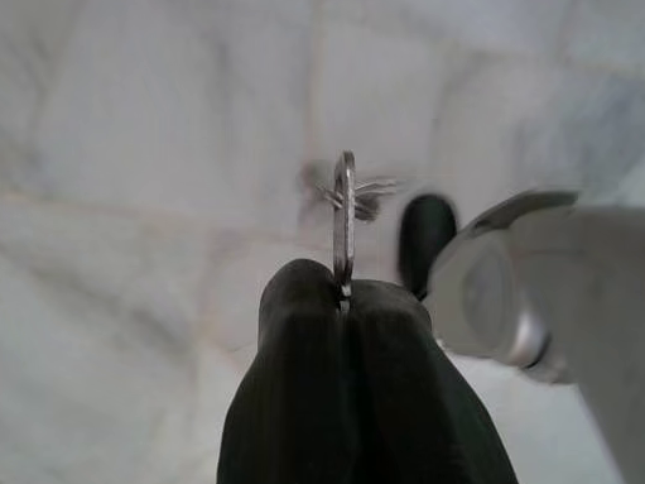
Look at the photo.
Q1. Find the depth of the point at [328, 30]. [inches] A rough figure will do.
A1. 24 inches

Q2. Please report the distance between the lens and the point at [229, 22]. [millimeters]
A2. 621 millimeters

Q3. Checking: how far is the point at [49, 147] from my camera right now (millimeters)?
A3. 647 millimeters

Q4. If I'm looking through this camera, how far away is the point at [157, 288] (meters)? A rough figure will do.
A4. 0.66 meters

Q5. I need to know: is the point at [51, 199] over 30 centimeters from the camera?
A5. yes

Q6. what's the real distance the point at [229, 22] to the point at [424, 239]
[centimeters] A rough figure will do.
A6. 35 centimeters

